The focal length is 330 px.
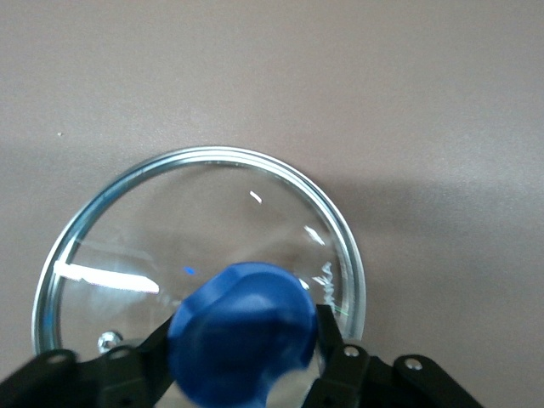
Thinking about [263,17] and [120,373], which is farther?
[263,17]

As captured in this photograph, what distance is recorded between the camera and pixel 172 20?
0.198 m

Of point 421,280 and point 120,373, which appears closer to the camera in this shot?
point 120,373

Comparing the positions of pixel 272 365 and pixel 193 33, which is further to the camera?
pixel 193 33

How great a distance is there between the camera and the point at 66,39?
0.198 metres

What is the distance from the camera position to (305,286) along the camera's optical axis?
20.9 cm

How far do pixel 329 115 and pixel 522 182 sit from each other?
0.131 metres

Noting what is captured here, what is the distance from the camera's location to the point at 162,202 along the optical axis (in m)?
0.204

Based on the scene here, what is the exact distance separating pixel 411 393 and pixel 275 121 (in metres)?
0.157

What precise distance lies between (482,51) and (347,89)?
0.282 feet

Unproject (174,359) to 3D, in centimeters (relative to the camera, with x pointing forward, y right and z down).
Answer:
(11.9, -3.6, 5.5)

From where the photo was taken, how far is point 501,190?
208 millimetres

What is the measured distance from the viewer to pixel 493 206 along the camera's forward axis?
209 mm

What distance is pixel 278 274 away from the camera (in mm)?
131

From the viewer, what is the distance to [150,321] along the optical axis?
0.692ft

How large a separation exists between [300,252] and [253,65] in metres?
0.119

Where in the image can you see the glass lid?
[212, 221]

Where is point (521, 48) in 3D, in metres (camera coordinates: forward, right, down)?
(0.200, 0.151, -0.098)
